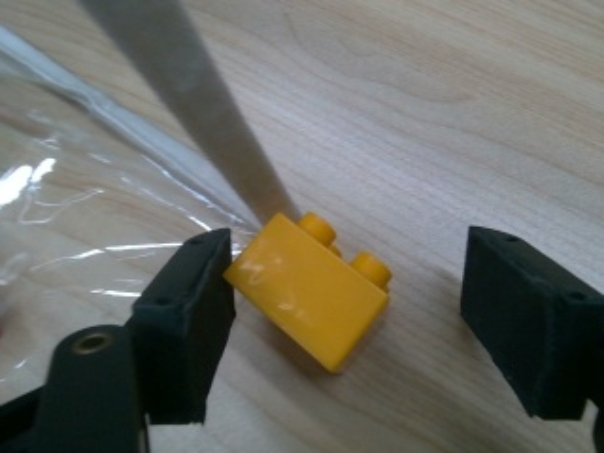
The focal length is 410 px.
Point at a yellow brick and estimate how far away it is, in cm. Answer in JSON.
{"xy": [308, 291], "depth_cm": 8.6}
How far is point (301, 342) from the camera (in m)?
0.083
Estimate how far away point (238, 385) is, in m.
0.111
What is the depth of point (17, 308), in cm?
12.9
